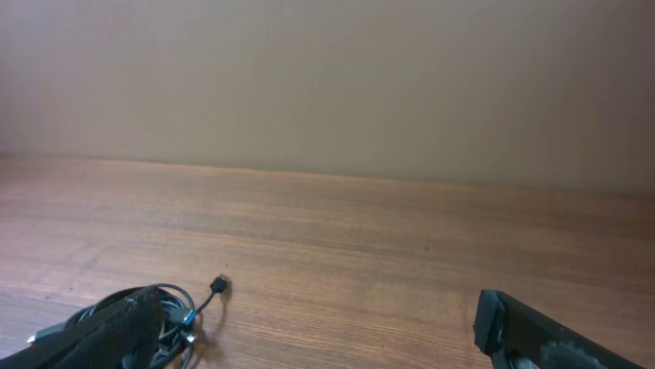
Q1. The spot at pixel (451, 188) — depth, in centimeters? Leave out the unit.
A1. 58.7

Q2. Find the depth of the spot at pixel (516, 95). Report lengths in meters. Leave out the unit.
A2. 0.535

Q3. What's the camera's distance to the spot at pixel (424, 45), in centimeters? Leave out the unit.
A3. 53.1

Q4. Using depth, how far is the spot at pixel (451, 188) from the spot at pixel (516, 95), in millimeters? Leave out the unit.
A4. 181

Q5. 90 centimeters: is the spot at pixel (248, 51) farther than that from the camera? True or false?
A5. false

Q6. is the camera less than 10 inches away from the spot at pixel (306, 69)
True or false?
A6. false

